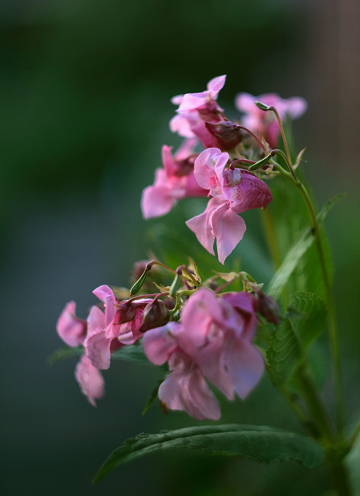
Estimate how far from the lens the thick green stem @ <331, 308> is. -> roughly 230 mm
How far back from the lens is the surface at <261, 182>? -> roughly 212 mm
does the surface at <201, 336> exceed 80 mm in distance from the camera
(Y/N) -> Y
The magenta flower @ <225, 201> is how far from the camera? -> roughly 202 mm
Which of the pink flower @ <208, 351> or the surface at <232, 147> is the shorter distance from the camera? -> the pink flower @ <208, 351>
